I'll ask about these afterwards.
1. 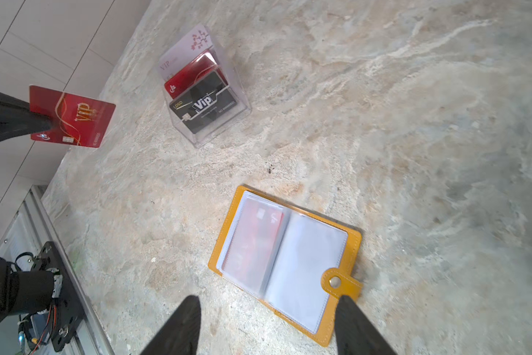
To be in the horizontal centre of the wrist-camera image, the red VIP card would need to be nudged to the right.
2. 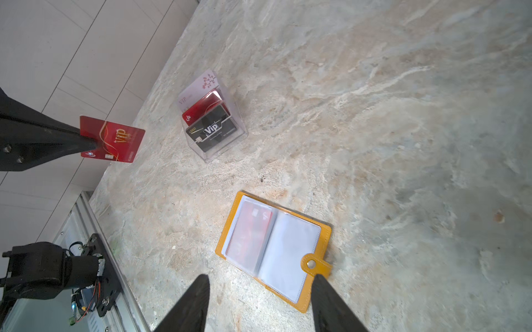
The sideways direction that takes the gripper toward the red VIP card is left.
